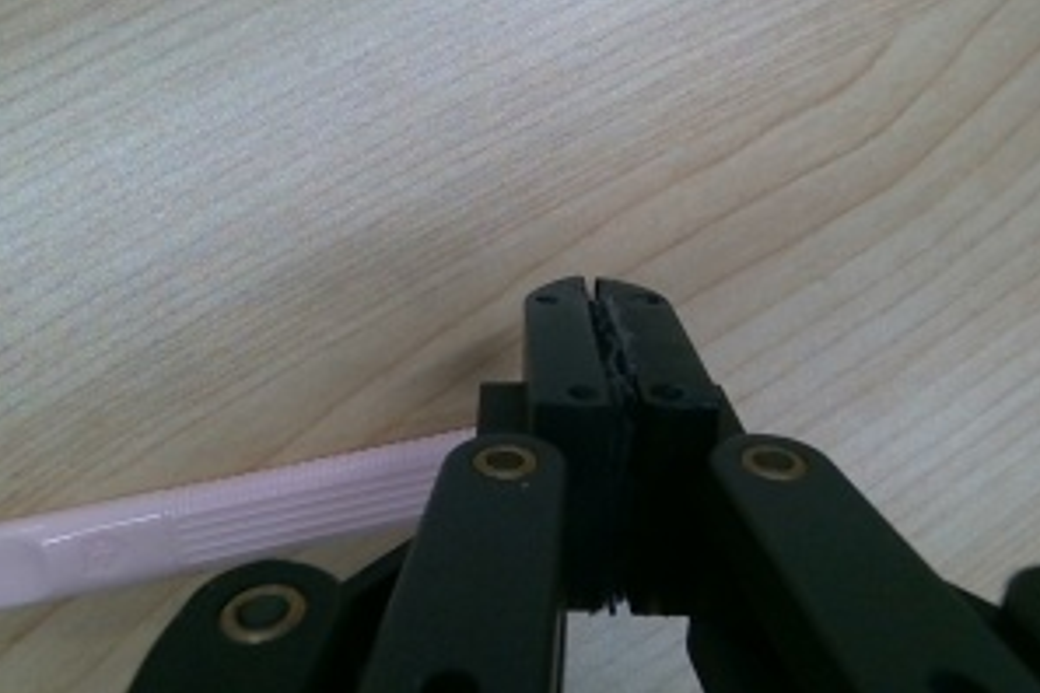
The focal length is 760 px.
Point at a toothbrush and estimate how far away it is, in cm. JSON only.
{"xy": [201, 526], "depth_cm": 11.6}
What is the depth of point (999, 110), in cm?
13.3
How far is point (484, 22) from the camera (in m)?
0.12
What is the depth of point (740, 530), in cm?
6.7
